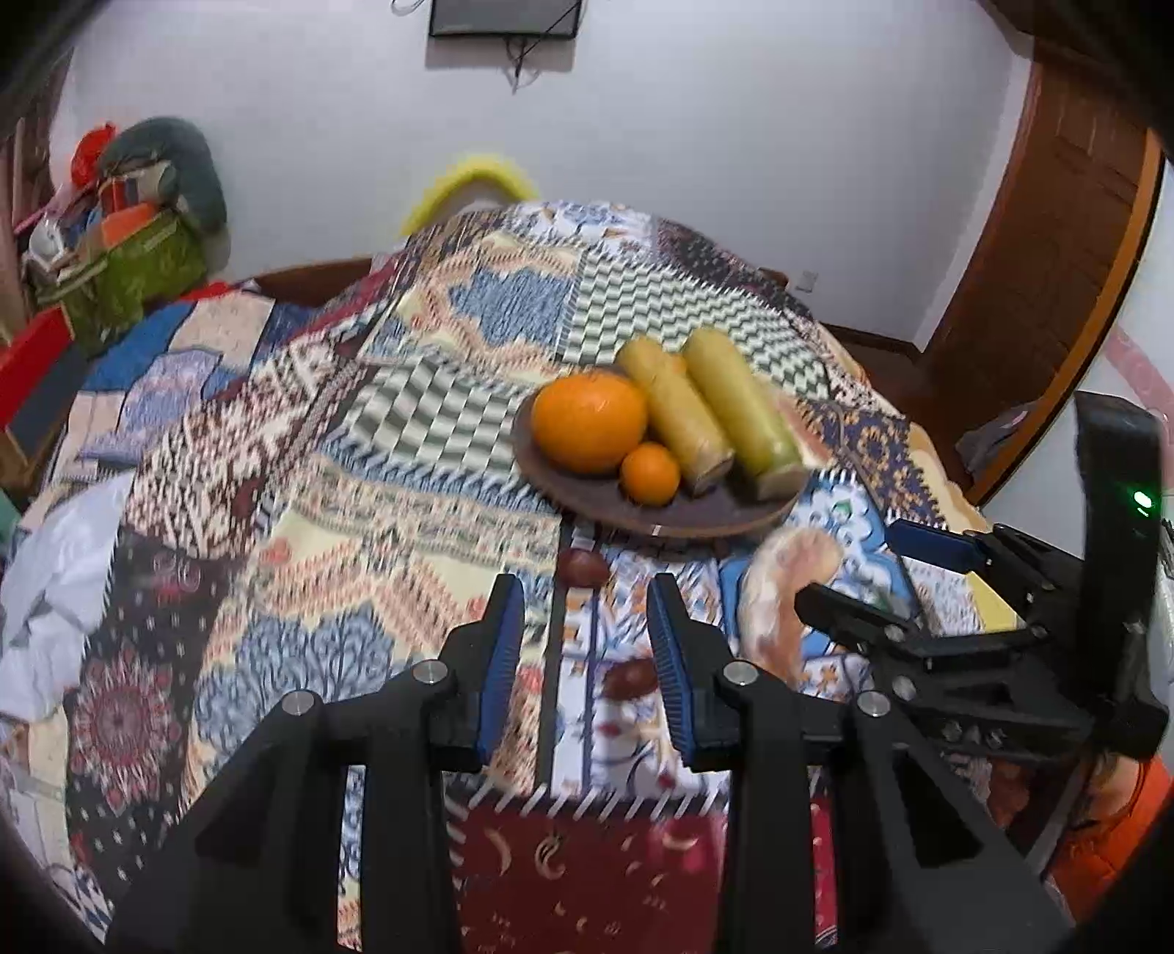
From what you can see, is the small orange located at (x=651, y=474) narrow enough to fit between fingers opened to 0.6 in? Yes or no?
=> no
The big orange located at (x=588, y=420) needs to end up where the plate located at (x=587, y=507) is; how far left/right, up/down and forward/back should it go by the camera's axes?
=> left 0.0 in / down 1.8 in / back 0.4 in
For the small orange located at (x=651, y=474) to reach the location of the big orange located at (x=588, y=420), what distances along the camera's left/right, up/down and forward/back are needed?
=> left 1.3 in / up 1.1 in / forward 0.2 in
